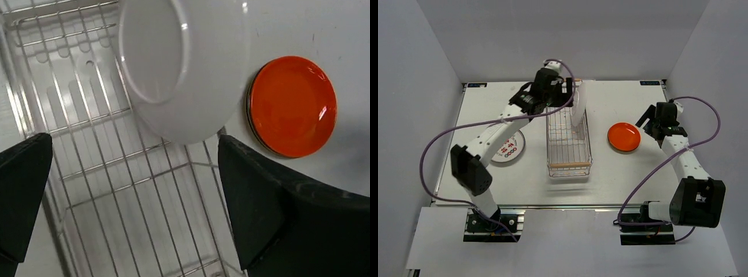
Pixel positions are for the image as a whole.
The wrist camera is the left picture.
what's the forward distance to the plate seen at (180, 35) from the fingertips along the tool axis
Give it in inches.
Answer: 4.4 in
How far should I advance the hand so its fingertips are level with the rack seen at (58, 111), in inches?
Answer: 6.1 in
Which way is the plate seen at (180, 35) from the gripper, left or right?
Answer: Right
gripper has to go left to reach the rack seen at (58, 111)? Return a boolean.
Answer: True
